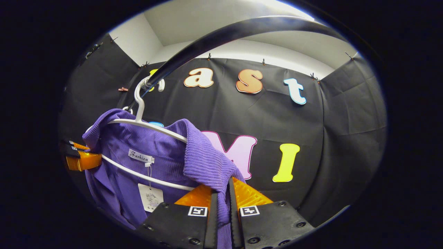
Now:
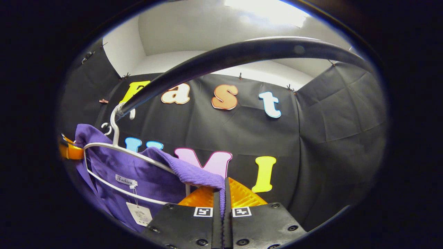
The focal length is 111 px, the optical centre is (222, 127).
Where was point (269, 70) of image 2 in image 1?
[292, 58]
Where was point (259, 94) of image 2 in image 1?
[284, 80]
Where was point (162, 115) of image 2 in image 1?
[186, 99]
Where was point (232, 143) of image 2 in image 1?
[257, 127]
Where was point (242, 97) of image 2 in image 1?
[267, 81]
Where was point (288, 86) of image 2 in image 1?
[312, 75]
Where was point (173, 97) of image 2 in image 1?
[196, 80]
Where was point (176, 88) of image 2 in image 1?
[199, 73]
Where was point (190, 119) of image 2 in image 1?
[214, 102]
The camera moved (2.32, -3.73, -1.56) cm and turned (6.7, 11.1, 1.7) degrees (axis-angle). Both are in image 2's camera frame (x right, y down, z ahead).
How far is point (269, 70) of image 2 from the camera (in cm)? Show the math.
Match in image 1: (292, 58)
Lens distortion: too large to triangulate
Estimated depth ≈ 145.0 cm
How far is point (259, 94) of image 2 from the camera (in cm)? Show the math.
Match in image 1: (284, 80)
Lens distortion: too large to triangulate
Estimated depth ≈ 87.2 cm
